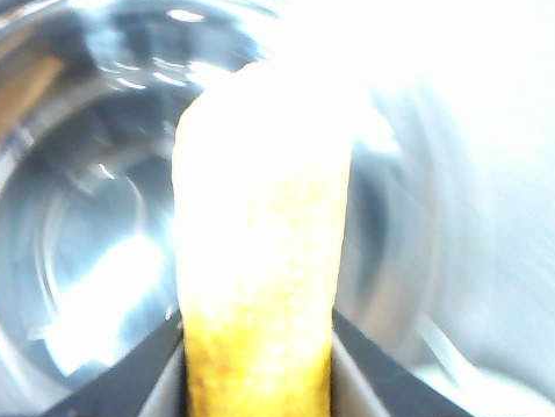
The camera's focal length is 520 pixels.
which one is more distant the surface at (x=383, y=7) or the surface at (x=106, y=349) surface at (x=383, y=7)
which one is more distant the surface at (x=326, y=128) or the surface at (x=14, y=158) surface at (x=14, y=158)
which one is more distant the surface at (x=103, y=163) or the surface at (x=334, y=222) surface at (x=103, y=163)
